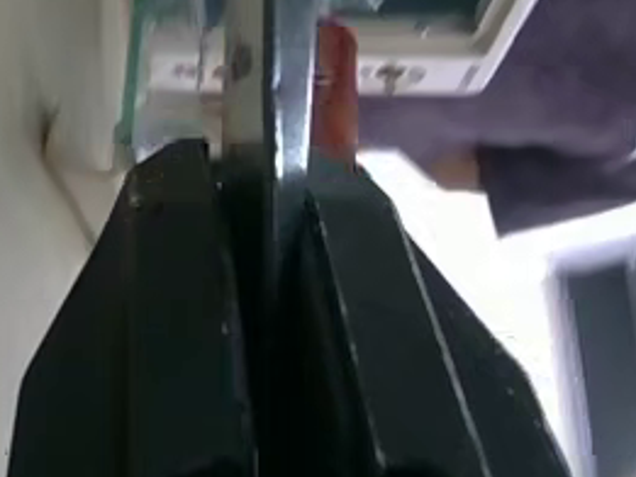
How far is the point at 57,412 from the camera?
2.49 inches

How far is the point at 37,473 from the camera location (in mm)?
61

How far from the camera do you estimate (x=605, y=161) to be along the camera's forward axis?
1.020 meters

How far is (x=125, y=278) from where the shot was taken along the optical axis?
0.225ft

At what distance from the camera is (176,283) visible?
6.7 cm

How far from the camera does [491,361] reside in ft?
0.222

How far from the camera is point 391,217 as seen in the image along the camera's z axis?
0.075 metres

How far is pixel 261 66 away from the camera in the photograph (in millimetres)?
73

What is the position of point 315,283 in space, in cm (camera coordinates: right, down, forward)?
(0.0, 0.3, 7.1)

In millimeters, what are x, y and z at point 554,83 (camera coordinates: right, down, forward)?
(227, -153, 971)

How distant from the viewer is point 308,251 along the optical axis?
74mm

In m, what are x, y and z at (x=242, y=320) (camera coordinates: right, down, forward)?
(-0.006, 0.006, 0.074)
